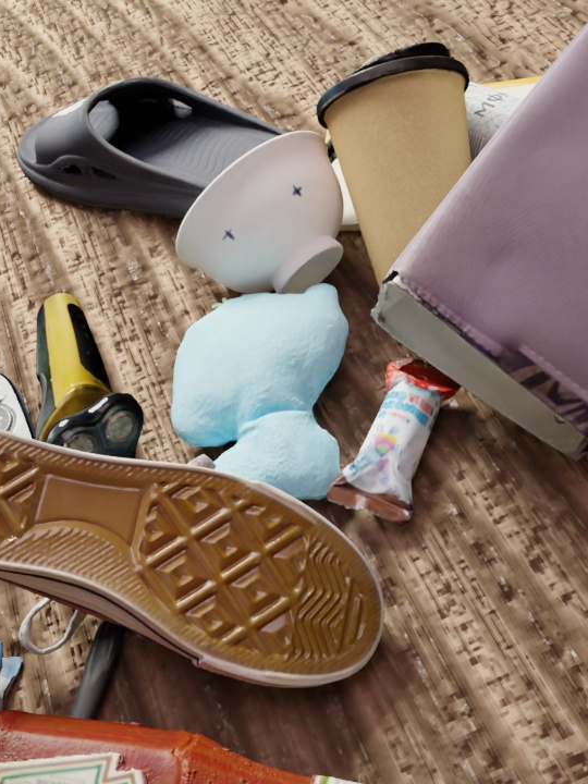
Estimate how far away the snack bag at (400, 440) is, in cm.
54.0
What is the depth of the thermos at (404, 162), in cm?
59.7
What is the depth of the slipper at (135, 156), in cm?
74.5
